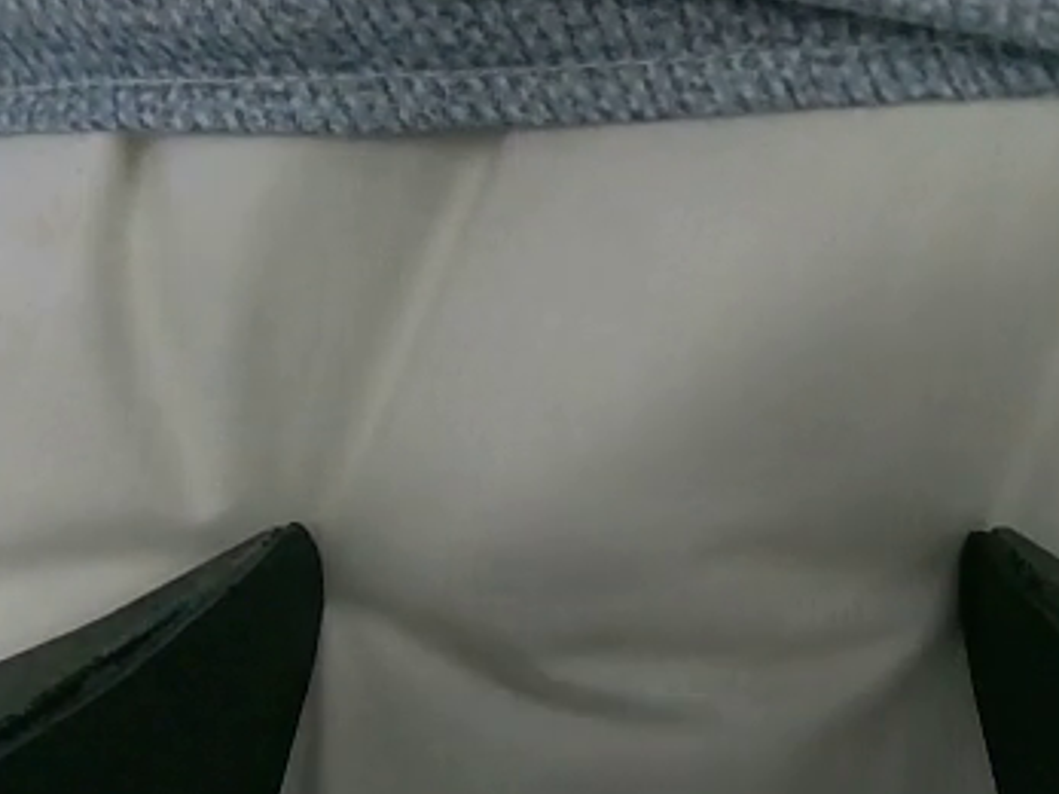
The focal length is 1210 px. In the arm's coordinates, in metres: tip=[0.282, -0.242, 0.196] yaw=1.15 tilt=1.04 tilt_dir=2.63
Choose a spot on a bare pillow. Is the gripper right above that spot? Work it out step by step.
Bare pillow: pixel (691, 371)
Where the gripper would land: (643, 552)
Gap right in the picture ≈ 0.005 m
Gap up in the picture ≈ 0.021 m
Picture right, in the arm's axes = (cos(yaw), sin(yaw)) = (cos(1.15), sin(1.15)) = (0.408, 0.913)
Picture up, in the arm's axes = (-sin(yaw), cos(yaw)) = (-0.913, 0.408)
Move = gap right × picture right + gap up × picture up = 0.005 × (0.408, 0.913) + 0.021 × (-0.913, 0.408) = (-0.017, 0.013) m
Target = tip + move = (0.282, -0.242) + (-0.017, 0.013) = (0.265, -0.229) m
Length of the move = √((-0.017)² + 0.013²) = 0.021 m
Lined up (within 0.02 m)? 0.021 ≥ 0.02, so no
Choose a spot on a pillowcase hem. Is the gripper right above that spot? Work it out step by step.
Pillowcase hem: pixel (691, 83)
Where the gripper would land: (643, 552)
Gap right in the picture ≈ 0.004 m
Gap up in the picture ≈ 0.053 m
Picture right, in the arm's axes = (cos(yaw), sin(yaw)) = (cos(1.15), sin(1.15)) = (0.408, 0.913)
Picture up, in the arm's axes = (-sin(yaw), cos(yaw)) = (-0.913, 0.408)
Move = gap right × picture right + gap up × picture up = 0.004 × (0.408, 0.913) + 0.053 × (-0.913, 0.408) = (-0.047, 0.025) m
Target = tip + move = (0.282, -0.242) + (-0.047, 0.025) = (0.235, -0.217) m
Length of the move = √((-0.047)² + 0.025²) = 0.053 m
Lined up (within 0.02 m)? 0.053 ≥ 0.02, so no
